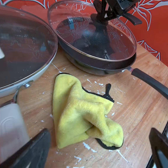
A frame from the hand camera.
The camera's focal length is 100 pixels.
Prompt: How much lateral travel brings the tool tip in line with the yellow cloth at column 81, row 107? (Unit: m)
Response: Approximately 0.035 metres to the left.

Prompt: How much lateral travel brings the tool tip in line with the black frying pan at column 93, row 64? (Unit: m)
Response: Approximately 0.015 metres to the left.

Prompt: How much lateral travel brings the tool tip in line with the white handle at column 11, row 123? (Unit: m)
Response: Approximately 0.122 metres to the left.

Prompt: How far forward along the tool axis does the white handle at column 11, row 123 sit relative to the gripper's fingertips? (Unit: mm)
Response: About 33 millimetres along the axis.

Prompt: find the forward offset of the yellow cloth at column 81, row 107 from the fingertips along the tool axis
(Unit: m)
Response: Around 0.085 metres to go.

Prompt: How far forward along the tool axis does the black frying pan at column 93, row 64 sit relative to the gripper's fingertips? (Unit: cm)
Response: Still 20.6 centimetres.

